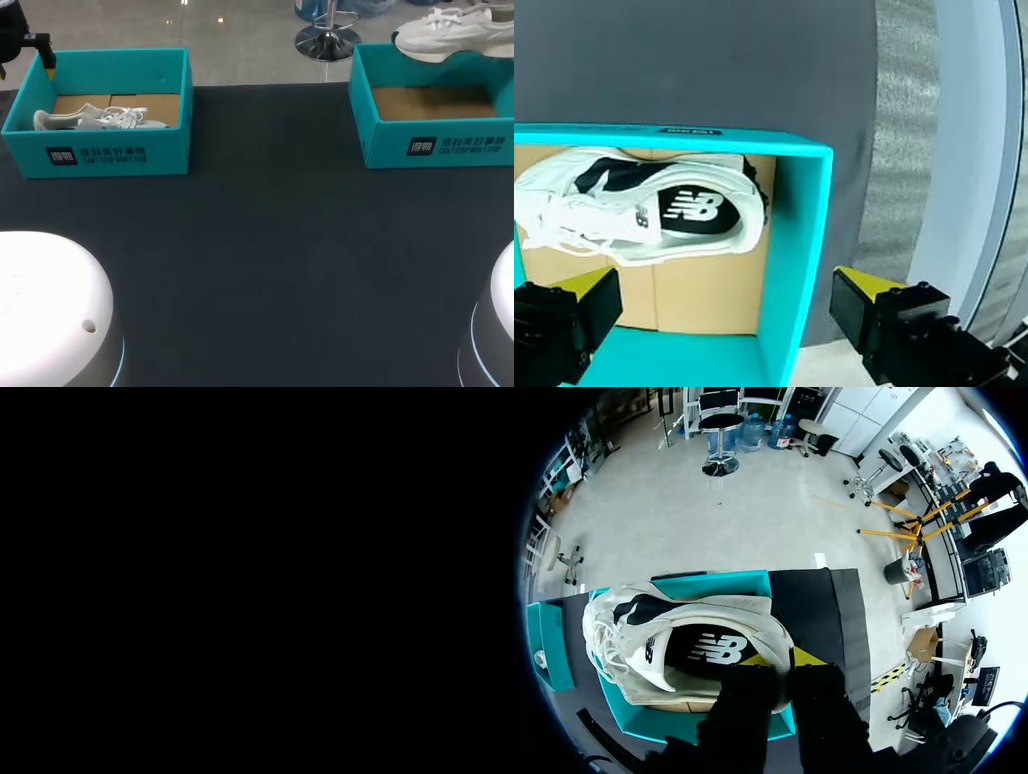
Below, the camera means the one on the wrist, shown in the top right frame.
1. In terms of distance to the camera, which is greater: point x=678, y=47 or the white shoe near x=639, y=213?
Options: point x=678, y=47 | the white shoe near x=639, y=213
point x=678, y=47
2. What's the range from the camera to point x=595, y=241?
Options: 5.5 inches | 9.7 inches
9.7 inches
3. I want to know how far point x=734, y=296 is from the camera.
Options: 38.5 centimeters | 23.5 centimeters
38.5 centimeters
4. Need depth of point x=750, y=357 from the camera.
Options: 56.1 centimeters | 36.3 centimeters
36.3 centimeters
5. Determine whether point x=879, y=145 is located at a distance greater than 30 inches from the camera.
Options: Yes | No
No
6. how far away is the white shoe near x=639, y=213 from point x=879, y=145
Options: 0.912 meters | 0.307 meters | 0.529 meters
0.307 meters
